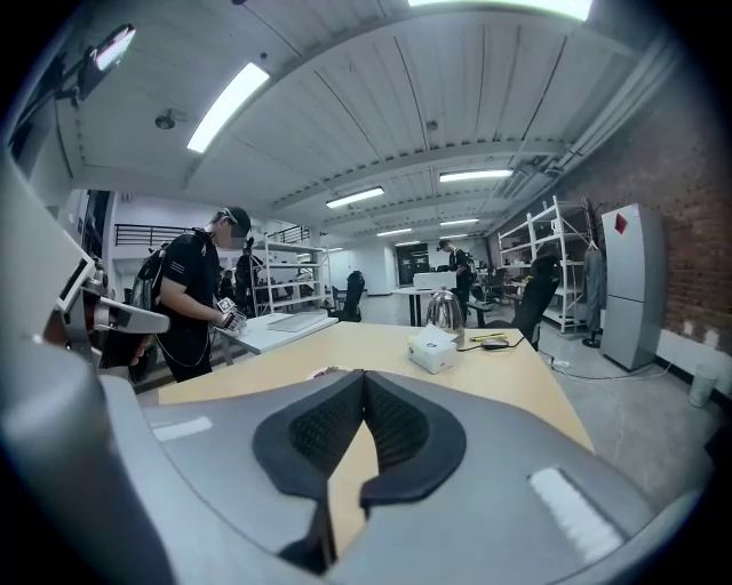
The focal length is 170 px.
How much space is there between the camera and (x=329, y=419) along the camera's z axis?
66 mm

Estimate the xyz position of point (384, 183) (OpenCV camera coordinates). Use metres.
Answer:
(0.352, -2.044, 3.116)

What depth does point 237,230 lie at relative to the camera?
2.748 ft

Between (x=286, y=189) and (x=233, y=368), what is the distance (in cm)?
341.4

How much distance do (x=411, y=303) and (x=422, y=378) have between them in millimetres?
2312

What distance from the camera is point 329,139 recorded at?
5.996 ft

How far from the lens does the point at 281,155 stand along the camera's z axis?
1.963 m

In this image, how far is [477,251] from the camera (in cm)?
467.1

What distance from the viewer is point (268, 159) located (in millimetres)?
1963

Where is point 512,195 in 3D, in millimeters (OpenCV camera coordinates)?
(3223, -2005, 2880)

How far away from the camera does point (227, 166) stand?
5.963ft

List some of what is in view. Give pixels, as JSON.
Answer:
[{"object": "plate", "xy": [328, 370]}]

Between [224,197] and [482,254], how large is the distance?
21.874 feet

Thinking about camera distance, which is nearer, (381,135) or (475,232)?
(381,135)

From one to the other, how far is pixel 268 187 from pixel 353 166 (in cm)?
165.8

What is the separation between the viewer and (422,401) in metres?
0.063

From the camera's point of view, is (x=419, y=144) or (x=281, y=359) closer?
(x=281, y=359)

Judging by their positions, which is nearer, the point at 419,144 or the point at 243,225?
the point at 243,225
